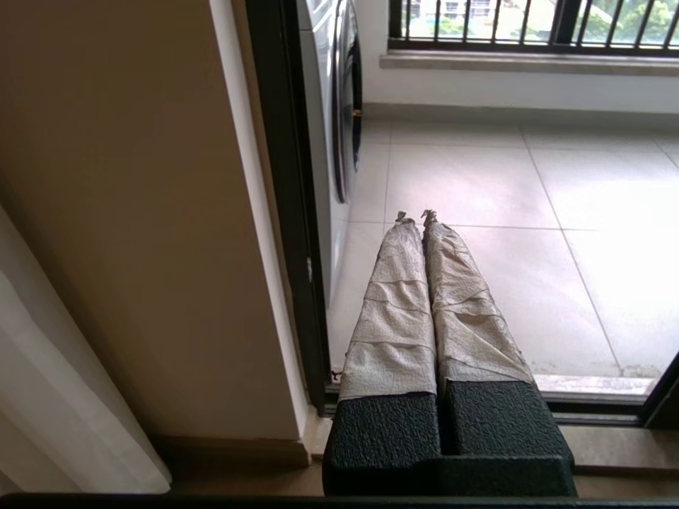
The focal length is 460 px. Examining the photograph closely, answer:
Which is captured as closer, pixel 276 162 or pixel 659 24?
pixel 276 162

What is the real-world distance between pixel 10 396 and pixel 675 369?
1.014 m

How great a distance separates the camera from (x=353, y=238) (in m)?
1.467

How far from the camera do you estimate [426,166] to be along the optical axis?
1.761 m

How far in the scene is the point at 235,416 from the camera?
77.9 centimetres

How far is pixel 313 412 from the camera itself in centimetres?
91.4

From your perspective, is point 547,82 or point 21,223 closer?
point 21,223

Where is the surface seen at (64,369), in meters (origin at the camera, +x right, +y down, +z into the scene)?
(-0.314, 0.132, 0.550)

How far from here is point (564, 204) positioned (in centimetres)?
154.1

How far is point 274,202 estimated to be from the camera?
59.1 centimetres

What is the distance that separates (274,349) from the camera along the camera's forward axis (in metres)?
0.657

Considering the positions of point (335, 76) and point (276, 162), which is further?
point (335, 76)

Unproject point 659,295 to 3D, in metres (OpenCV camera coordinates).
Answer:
(0.894, 0.114, 1.203)

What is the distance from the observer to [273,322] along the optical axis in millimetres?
619

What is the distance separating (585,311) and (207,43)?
1.146 meters

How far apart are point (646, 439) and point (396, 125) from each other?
152.5cm

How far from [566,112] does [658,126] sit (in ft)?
1.387

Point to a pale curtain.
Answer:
[13,353]
